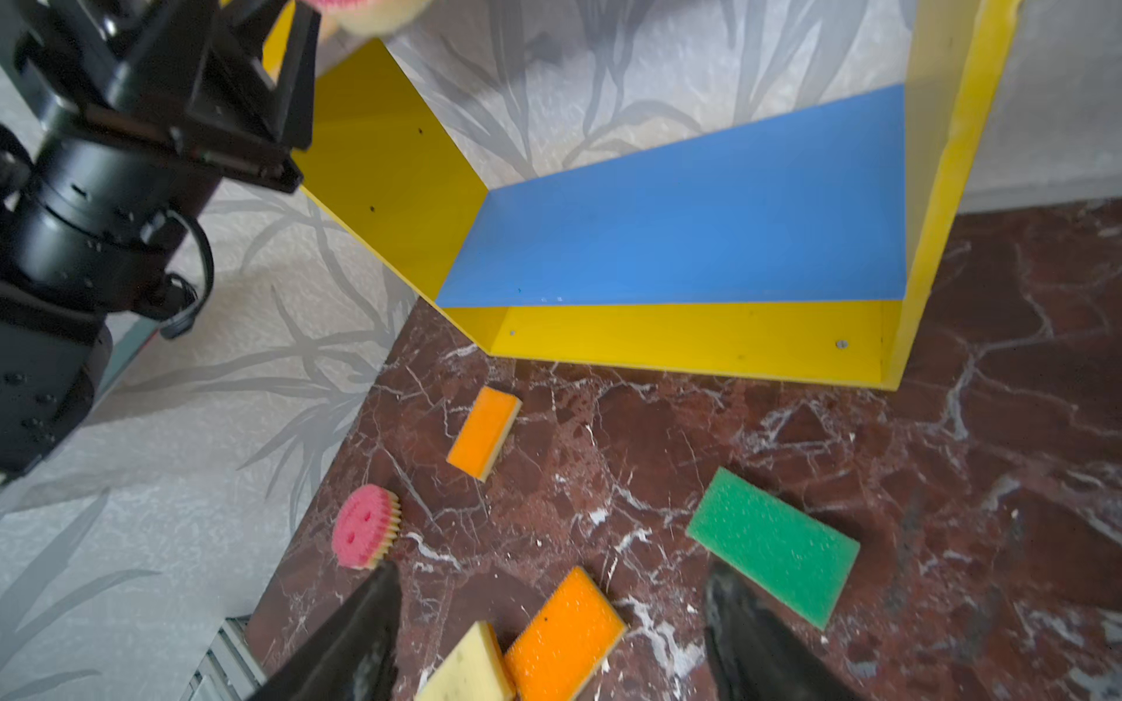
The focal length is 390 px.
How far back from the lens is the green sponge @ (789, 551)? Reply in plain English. The camera sees the green sponge @ (789, 551) at a depth of 12.8 in.
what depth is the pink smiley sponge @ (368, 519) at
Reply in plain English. Along the camera's viewing axis, the pink smiley sponge @ (368, 519) is 22.1 in out.
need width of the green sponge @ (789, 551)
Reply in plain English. From the image, the width of the green sponge @ (789, 551) is estimated at 2.6 in.
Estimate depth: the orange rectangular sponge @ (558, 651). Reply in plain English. From where the picture was taken, the orange rectangular sponge @ (558, 651) is about 14.8 in away.
